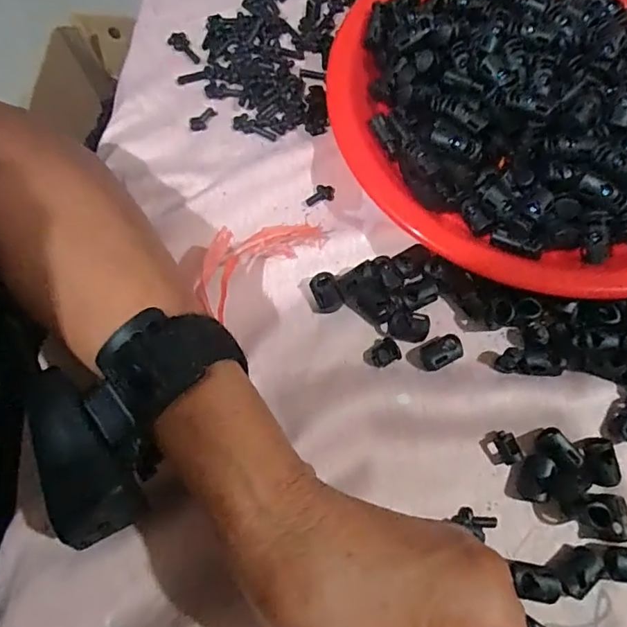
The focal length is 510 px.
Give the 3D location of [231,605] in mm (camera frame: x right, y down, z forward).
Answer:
(-34, 124, 227)

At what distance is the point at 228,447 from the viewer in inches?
7.05

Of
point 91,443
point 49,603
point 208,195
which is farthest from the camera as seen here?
point 208,195

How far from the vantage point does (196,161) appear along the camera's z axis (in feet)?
1.000

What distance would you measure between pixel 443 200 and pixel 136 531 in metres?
0.222

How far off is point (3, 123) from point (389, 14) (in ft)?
0.722

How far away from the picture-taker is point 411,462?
0.790ft

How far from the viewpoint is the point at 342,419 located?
0.811ft

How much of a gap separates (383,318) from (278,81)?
16.8cm

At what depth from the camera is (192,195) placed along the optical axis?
294 mm

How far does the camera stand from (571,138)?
26.0cm

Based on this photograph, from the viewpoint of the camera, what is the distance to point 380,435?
24.4 centimetres

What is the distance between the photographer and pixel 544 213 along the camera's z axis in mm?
254

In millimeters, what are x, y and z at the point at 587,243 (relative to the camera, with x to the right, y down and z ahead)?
(142, -36, 256)

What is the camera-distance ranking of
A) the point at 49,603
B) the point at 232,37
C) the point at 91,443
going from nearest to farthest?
1. the point at 91,443
2. the point at 49,603
3. the point at 232,37

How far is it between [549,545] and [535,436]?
4.7 cm

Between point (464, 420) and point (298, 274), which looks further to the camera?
point (298, 274)

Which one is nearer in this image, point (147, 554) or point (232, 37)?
point (147, 554)

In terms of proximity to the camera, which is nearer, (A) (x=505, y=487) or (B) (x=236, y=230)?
(A) (x=505, y=487)

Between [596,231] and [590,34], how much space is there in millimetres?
125

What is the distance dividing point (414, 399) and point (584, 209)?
0.129 m

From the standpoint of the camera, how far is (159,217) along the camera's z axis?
0.951 ft

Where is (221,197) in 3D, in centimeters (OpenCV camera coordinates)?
(-5.1, -6.5, 28.7)
